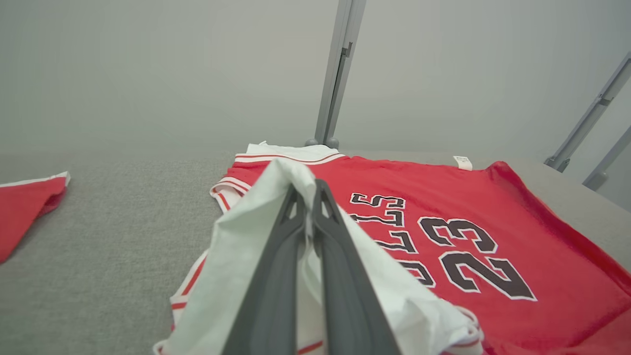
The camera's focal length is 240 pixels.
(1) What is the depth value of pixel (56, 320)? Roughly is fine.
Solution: roughly 14 centimetres
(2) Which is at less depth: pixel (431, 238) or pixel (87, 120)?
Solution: pixel (431, 238)
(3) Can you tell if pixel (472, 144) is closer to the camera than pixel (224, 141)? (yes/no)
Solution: no
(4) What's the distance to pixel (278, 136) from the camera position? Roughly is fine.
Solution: roughly 68 centimetres
